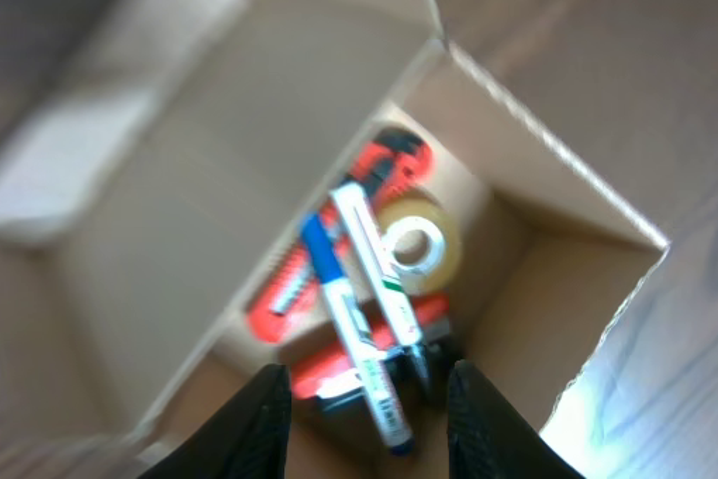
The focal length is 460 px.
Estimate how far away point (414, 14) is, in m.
0.173
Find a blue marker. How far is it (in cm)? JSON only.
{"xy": [351, 324], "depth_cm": 24.4}
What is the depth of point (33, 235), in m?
0.243
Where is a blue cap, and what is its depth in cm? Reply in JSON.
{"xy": [328, 272], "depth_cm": 24.7}
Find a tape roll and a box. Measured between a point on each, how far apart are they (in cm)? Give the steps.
Tape roll: pixel (410, 216), depth ≈ 26.2 cm
Box: pixel (332, 62), depth ≈ 19.0 cm
Difference in the image plane ≈ 7.4 cm
Depth difference = 26.2 - 19.0 = 7.2 cm
Straight-line distance = √(difference in the image plane² + depth difference²) = √(7.4² + 7.2²) = 10.3 cm
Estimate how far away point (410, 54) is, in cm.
17.2
